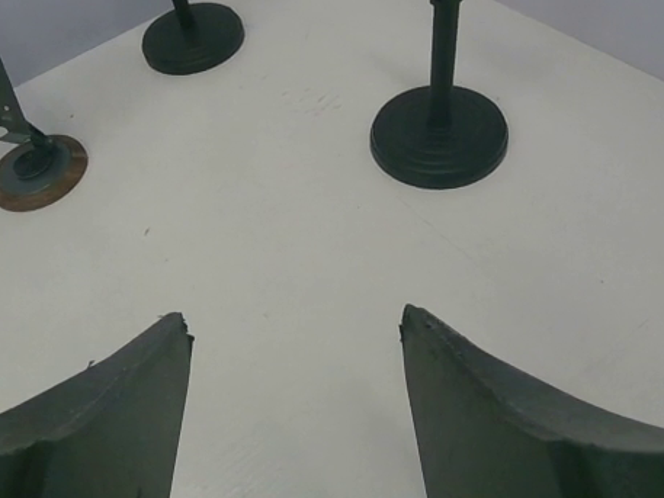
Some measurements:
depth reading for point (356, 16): 0.61 m
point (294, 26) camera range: 0.61 m
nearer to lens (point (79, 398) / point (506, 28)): point (79, 398)
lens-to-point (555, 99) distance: 0.50 m
